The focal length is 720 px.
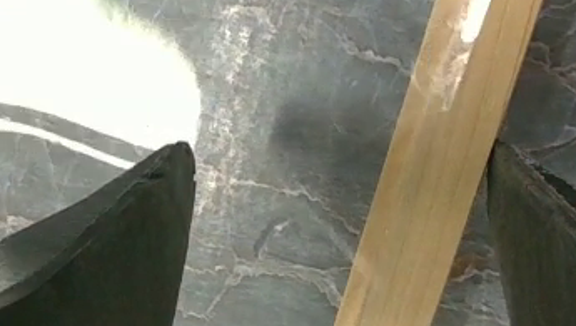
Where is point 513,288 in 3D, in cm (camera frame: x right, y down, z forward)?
(4.0, 2.2, 12.8)

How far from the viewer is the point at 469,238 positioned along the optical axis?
0.527ft

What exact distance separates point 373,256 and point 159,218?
5.7cm

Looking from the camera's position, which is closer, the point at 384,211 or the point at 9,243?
the point at 9,243

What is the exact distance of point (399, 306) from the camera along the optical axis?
0.537ft

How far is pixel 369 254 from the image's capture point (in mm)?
165

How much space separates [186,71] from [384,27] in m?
0.051

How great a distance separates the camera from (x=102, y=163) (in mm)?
193

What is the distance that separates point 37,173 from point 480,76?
0.401 feet

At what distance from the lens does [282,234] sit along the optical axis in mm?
178

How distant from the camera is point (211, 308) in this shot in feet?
0.626

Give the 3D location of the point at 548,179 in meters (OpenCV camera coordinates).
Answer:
(0.044, 0.003, 0.119)

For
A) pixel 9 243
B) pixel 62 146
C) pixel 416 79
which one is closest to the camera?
pixel 9 243

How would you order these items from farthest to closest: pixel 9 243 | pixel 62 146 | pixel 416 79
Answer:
pixel 62 146
pixel 416 79
pixel 9 243

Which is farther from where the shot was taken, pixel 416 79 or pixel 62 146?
pixel 62 146

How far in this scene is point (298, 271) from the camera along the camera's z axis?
179 mm

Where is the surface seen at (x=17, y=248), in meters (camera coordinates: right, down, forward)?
(-0.034, 0.010, 0.095)

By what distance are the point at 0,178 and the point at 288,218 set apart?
85 mm

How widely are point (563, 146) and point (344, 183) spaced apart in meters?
0.050

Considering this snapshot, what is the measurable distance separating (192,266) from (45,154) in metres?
0.050

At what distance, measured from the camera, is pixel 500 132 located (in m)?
0.151

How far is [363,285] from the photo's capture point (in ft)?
0.551
